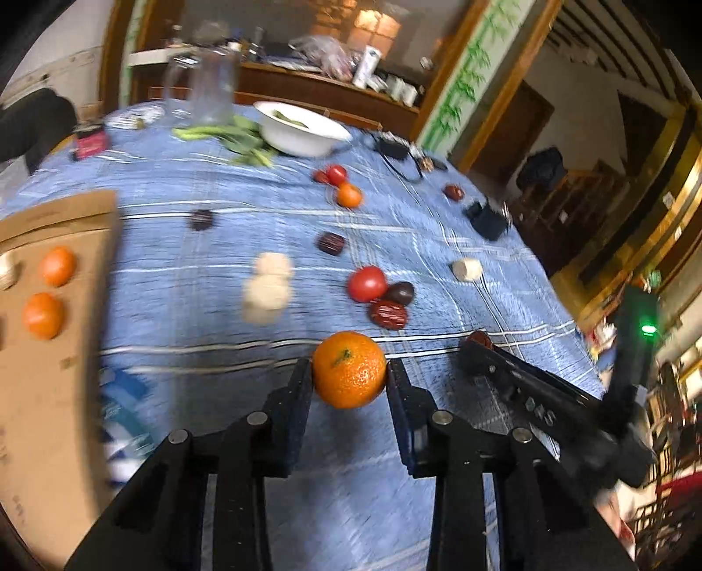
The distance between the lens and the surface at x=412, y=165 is 51.8cm.
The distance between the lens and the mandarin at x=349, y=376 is 10.8cm.
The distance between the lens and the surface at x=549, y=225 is 243.7cm.
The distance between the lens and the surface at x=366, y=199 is 33.6cm.
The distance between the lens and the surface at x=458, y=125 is 92.3cm.
